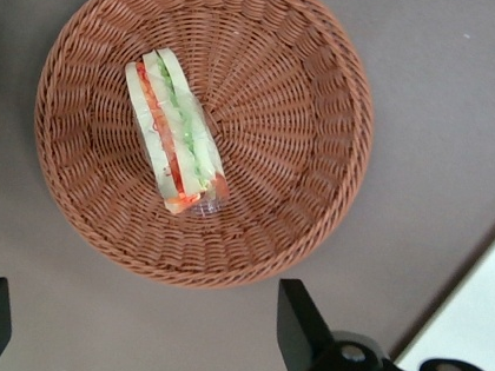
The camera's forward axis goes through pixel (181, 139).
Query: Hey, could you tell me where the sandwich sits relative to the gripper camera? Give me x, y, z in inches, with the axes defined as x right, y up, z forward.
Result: 0.0, -0.3, 13.7
